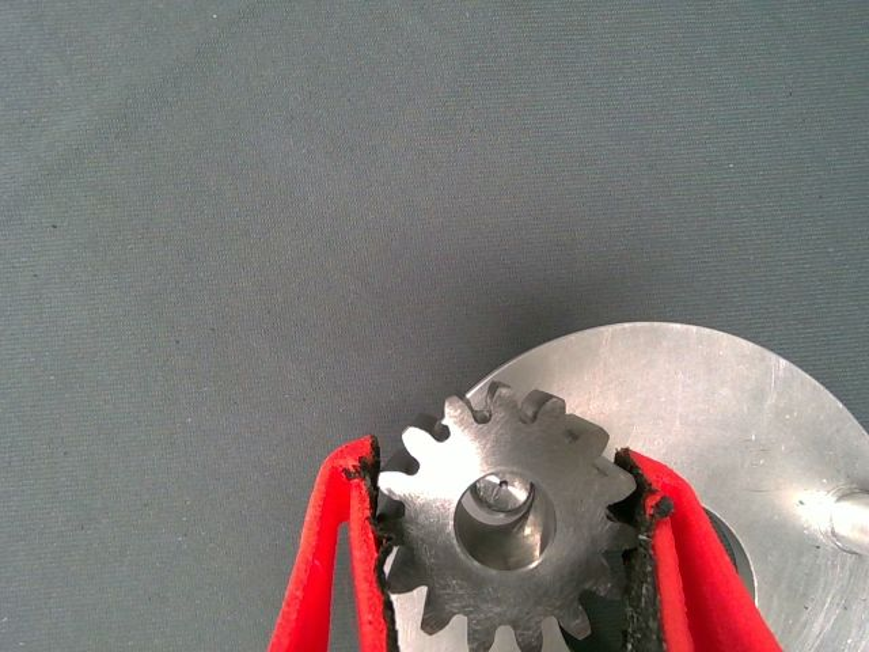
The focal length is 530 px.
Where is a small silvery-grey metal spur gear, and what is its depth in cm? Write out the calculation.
Location: (508, 530)
Endpoints: (507, 387), (507, 625)
Apparent size = 625 - 387 = 238 px
Physical size ≈ 3.5 cm
Depth = focal length · physical size / apparent size = 530 · 3.5 / 238 = 7.8 cm
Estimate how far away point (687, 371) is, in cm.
12.9
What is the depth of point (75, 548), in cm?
13.2
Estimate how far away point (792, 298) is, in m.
0.140
